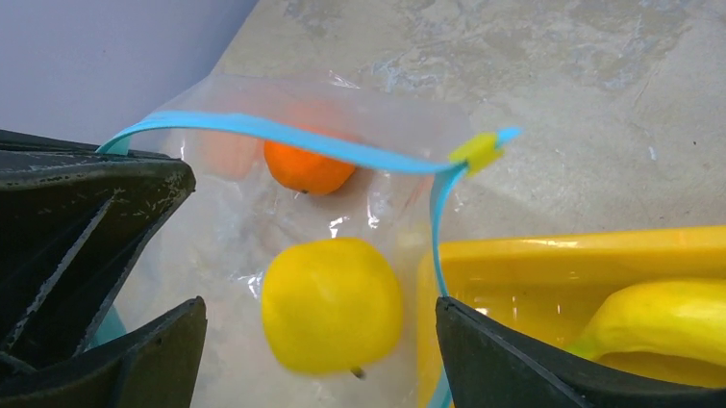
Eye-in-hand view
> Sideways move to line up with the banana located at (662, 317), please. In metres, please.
From here, 0.149 m right.
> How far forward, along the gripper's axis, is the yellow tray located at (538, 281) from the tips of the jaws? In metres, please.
0.069 m along the approach axis.
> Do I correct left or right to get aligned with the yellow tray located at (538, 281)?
Looks like right.
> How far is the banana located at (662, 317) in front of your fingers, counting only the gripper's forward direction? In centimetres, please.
1.5 cm forward.
